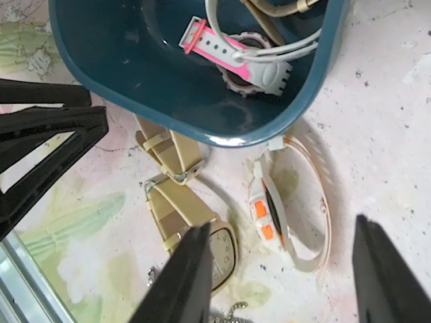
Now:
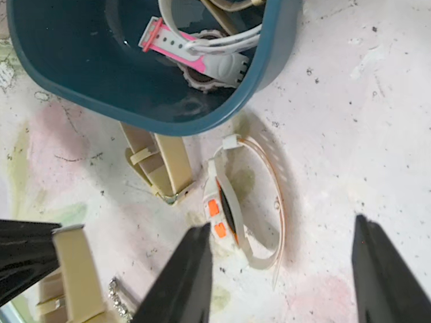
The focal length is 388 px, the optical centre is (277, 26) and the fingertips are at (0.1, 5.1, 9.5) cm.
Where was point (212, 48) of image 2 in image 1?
[259, 57]
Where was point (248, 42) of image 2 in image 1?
[297, 54]
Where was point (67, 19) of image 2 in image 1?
[107, 14]
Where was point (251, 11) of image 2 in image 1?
[296, 16]
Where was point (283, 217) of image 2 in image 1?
[329, 221]
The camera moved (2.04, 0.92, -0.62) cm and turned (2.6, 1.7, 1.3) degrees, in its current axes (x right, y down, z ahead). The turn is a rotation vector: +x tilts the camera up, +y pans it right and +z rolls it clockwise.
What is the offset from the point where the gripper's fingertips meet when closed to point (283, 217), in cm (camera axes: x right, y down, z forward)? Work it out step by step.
In image 1: (329, 221)
Lens distortion: small
With the camera's turn undone = (329, 221) rotated by (-2.6, -1.7, -1.3) degrees = (323, 242)
Shift in x = 323 − 283 = 40 px
Pixels from centre = 323 − 277 = 46 px
Depth = (focal length × move right − pixels from centre × move ahead) / shift = (388 × 2.04 − 46 × (-0.62)) / 40 = (791.52 − (-28.52)) / 40 = 820.04 / 40 = 20.5 cm
Right of the camera ≈ 0.3 cm
Down from the camera ≈ 9.4 cm
From the fingertips = (right, down, depth) − fingertips = (0.3, 9.4, 20.5) − (0.1, 5.1, 9.5) = (0.2, 4.3, 11.0) cm
Would the fingertips close on that exact spot? no
